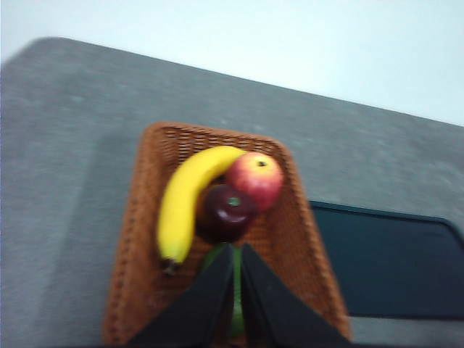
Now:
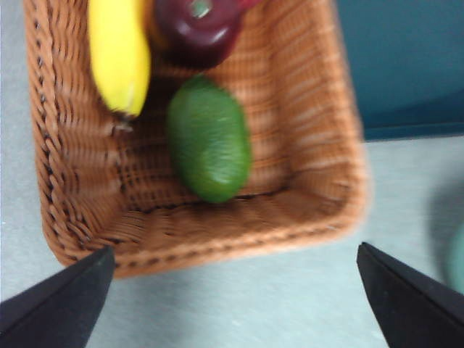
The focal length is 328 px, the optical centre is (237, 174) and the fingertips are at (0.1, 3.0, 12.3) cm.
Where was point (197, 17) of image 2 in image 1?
[230, 207]
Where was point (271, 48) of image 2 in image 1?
[271, 239]
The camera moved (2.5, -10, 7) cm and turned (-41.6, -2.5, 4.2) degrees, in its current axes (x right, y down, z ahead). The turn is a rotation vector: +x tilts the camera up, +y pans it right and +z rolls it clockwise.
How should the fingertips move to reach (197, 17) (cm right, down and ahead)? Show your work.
Match in image 1: (230, 207)
Lens distortion: small
Without the rotation = (230, 207) rotated by (41.6, 2.5, -4.2) degrees = (238, -63)
Parallax in y = -63 − 17 = -80 px
Pixels from centre = -63 − 174 = -237 px
Depth = (focal length × move down − pixels from centre × move ahead) / parallax = (328 × (-10) − (-237) × 7) / (-80) = (-3280 − (-1659)) / (-80) = -1621 / (-80) = 20.3 cm
Right of the camera = (x − centre x) × depth / focal length = (197 − 237) × 20.3 / 328 = -2.5 cm
Down from the camera = (y − centre y) × depth / focal length = (17 − 174) × 20.3 / 328 = -9.7 cm
From the fingertips = (right, down, depth) − fingertips = (-2.5, -9.7, 20.3) − (0.1, 3.0, 12.3) = (-2.6, -12.7, 8.0) cm
Between the fingers? no
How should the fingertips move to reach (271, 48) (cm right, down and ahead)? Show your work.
Match in image 1: (271, 239)
Lens distortion: small
Without the rotation = (271, 239) rotated by (41.6, 2.5, -4.2) degrees = (287, -23)
Parallax in y = -23 − 48 = -71 px
Pixels from centre = -23 − 174 = -197 px
Depth = (focal length × move down − pixels from centre × move ahead) / parallax = (328 × (-10) − (-197) × 7) / (-71) = (-3280 − (-1379)) / (-71) = -1901 / (-71) = 26.8 cm
Right of the camera = (x − centre x) × depth / focal length = (271 − 237) × 26.8 / 328 = 2.8 cm
Down from the camera = (y − centre y) × depth / focal length = (48 − 174) × 26.8 / 328 = -10.3 cm
From the fingertips = (right, down, depth) − fingertips = (2.8, -10.3, 26.8) − (0.1, 3.0, 12.3) = (2.7, -13.3, 14.5) cm
Between the fingers? no
